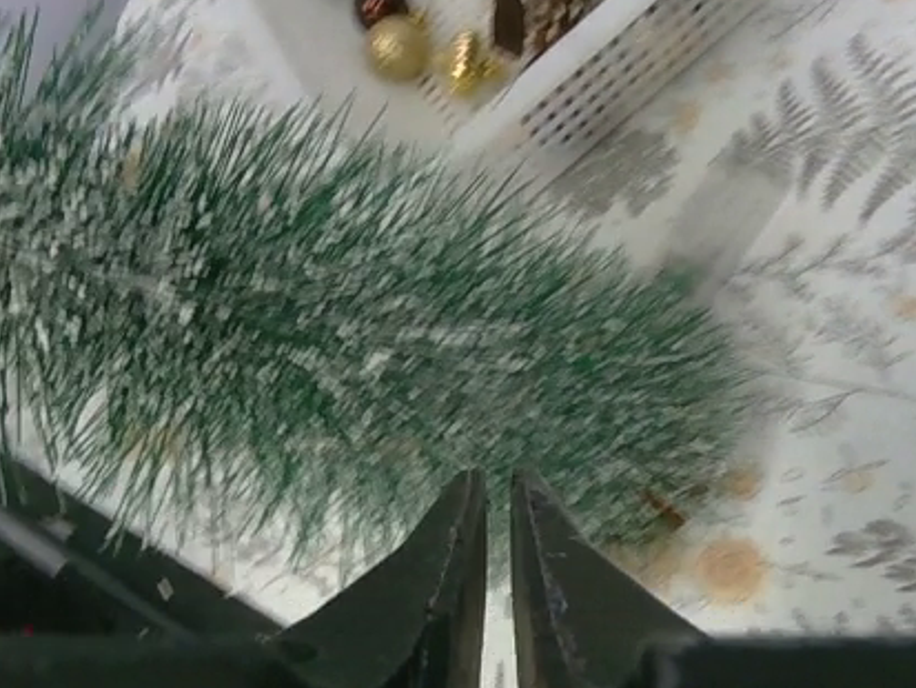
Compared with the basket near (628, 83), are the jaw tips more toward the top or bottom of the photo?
Bottom.
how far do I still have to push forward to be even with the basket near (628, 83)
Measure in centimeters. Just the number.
30.2
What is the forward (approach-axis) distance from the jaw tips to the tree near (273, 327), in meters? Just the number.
0.044
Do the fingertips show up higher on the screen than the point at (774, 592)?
Yes.
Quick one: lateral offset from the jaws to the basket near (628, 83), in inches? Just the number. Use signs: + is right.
2.5
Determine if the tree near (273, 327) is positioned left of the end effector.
Yes.
